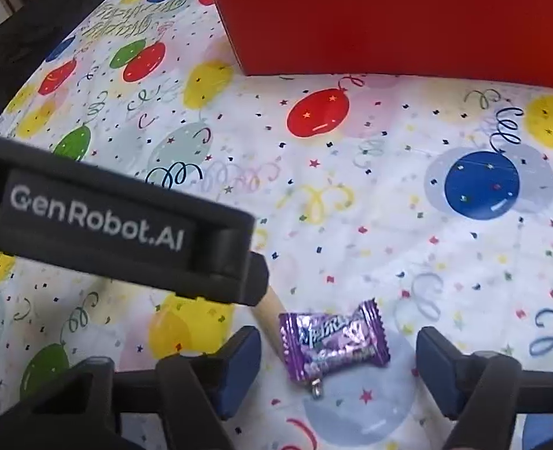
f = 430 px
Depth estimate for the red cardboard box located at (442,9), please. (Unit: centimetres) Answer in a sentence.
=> The red cardboard box located at (442,9) has a depth from the camera of 20.8 cm.
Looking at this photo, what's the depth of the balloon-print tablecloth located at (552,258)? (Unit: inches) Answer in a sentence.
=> The balloon-print tablecloth located at (552,258) is at a depth of 6.8 in.
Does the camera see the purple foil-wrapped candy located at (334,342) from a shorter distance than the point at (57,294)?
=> yes
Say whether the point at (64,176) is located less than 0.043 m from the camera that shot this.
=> no
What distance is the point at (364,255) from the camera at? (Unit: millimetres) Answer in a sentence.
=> In this image, the depth of the point at (364,255) is roughly 203 mm.
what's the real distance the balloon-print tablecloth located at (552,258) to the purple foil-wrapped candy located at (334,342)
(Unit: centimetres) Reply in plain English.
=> Straight-line distance, the balloon-print tablecloth located at (552,258) to the purple foil-wrapped candy located at (334,342): 11.1 cm.
